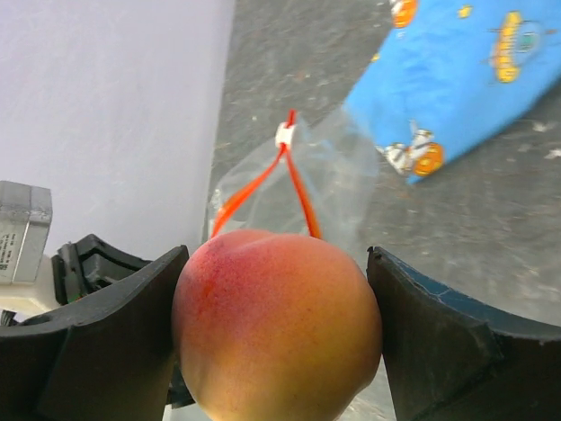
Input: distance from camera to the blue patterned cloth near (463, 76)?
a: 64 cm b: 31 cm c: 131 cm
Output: b
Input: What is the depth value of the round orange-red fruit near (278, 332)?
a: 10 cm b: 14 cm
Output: a
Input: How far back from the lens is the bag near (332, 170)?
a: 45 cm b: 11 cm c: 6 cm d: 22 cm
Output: a
